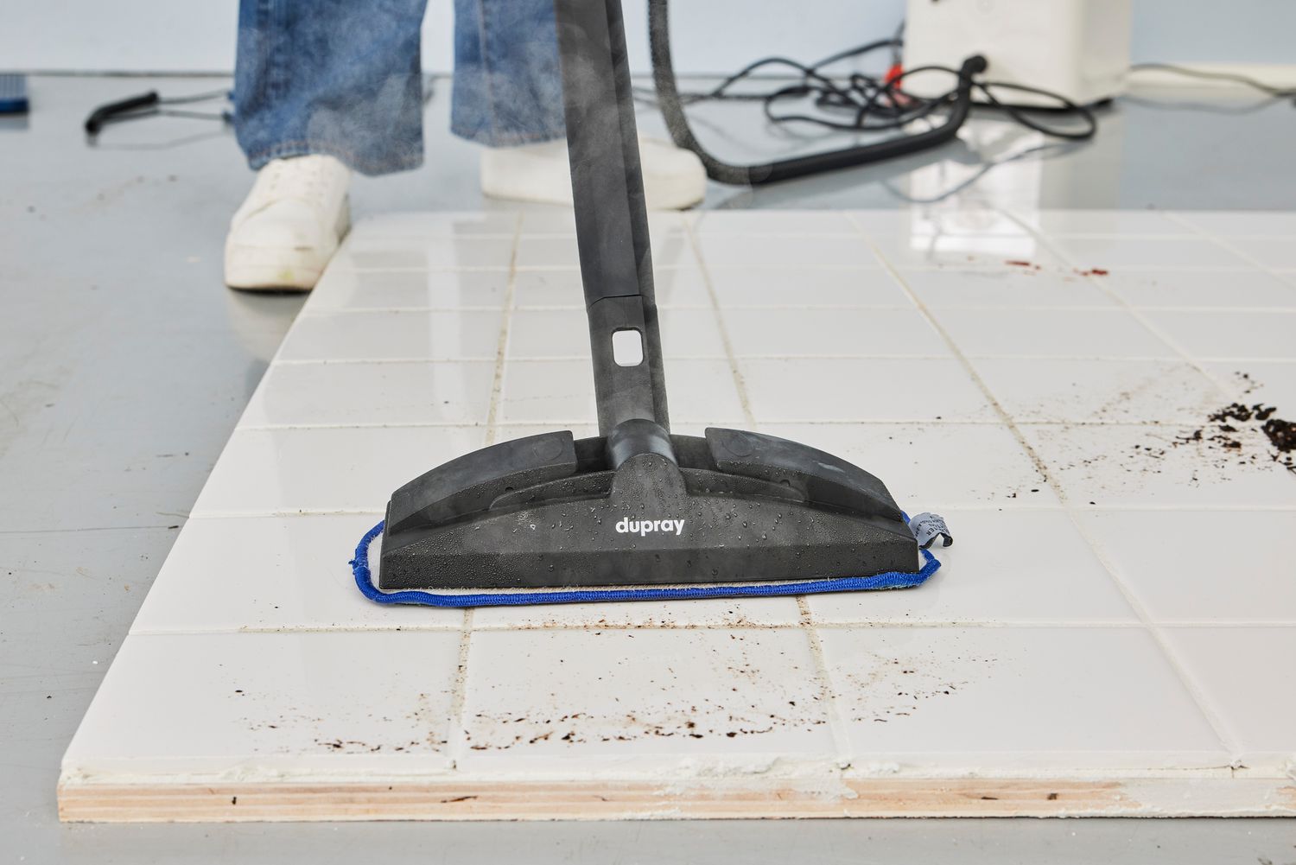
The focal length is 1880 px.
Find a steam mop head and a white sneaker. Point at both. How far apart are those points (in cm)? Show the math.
Steam mop head: at (642, 528), depth ~ 111.2 cm
White sneaker: at (556, 174), depth ~ 206.9 cm
Gap in the image plane ~ 35.4 cm
Depth gap = 206.9 - 111.2 = 95.7 cm
Distance = sqrt(gap in the image plane**2 + depth gap**2) = sqrt(35.4**2 + 95.7**2) = 102.0 cm
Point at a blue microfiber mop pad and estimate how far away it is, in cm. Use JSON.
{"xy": [647, 592], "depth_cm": 111.4}
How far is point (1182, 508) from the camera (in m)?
1.249
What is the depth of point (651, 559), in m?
1.116
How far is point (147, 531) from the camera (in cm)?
124.4
